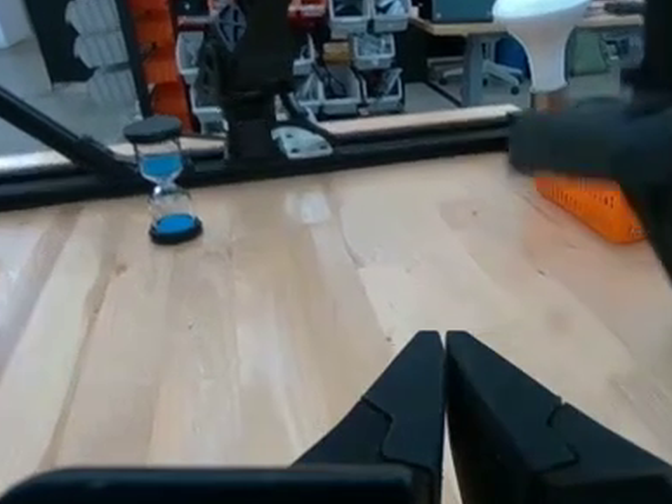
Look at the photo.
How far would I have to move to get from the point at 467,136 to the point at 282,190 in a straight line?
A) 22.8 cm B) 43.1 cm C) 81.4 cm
A) 22.8 cm
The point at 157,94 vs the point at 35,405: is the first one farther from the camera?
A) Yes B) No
A) Yes
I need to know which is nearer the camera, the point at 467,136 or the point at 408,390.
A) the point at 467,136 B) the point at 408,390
B) the point at 408,390
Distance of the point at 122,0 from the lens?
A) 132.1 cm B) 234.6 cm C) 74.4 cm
B) 234.6 cm
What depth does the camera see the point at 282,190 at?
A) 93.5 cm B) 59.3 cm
B) 59.3 cm
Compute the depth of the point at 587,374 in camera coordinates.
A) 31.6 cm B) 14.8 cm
A) 31.6 cm
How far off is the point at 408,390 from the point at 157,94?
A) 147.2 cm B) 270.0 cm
B) 270.0 cm
